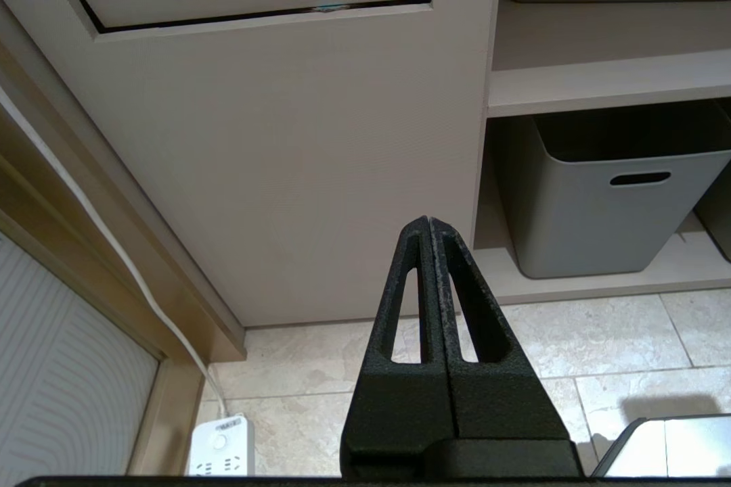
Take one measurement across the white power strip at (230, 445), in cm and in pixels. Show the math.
Physical size ≈ 9.8 cm
Edges: (191, 445), (253, 445)
Size in pixels = 253 - 191 = 62 px
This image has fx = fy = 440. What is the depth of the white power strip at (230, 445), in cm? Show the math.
Depth = focal length * physical size / size in pixels = 440 * 9.8 / 62 = 69.5 cm
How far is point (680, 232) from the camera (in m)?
0.86
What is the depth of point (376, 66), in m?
0.42
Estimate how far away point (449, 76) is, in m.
0.43
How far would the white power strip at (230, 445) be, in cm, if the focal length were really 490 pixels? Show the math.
Depth = focal length * physical size / size in pixels = 490 * 9.8 / 62 = 77.5 cm
